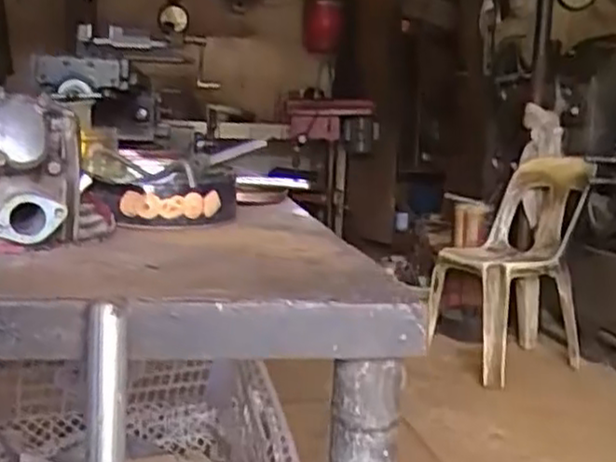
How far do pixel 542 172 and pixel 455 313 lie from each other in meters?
0.659

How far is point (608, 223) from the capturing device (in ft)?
7.623

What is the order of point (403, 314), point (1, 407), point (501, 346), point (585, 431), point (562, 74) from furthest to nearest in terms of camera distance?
point (562, 74), point (501, 346), point (585, 431), point (1, 407), point (403, 314)

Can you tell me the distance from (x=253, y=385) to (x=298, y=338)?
1.967 ft

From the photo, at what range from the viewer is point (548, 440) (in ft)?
6.323

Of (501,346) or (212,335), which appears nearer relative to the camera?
(212,335)

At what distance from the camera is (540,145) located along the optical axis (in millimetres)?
2645

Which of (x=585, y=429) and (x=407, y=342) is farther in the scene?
(x=585, y=429)

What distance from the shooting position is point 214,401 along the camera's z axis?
1.122 metres

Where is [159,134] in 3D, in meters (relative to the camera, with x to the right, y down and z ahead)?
(-0.432, -0.281, 2.135)

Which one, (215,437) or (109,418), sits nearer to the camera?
(109,418)

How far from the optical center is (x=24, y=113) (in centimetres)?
51.7

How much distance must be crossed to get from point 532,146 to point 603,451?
3.822 feet

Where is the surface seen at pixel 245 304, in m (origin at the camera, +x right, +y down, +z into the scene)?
(-0.038, 0.045, 0.453)

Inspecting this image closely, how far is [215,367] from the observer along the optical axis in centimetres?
105.4

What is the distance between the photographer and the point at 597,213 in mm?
2325

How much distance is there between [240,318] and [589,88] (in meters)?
2.479

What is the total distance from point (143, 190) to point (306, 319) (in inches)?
10.86

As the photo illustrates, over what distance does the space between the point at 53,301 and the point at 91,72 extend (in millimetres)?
1350

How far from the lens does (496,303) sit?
2260 millimetres

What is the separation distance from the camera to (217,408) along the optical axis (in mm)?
1135

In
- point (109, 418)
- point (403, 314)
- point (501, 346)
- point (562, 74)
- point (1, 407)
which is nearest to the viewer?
point (109, 418)

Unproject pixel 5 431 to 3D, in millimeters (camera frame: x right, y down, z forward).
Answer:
(-428, 284, 1025)
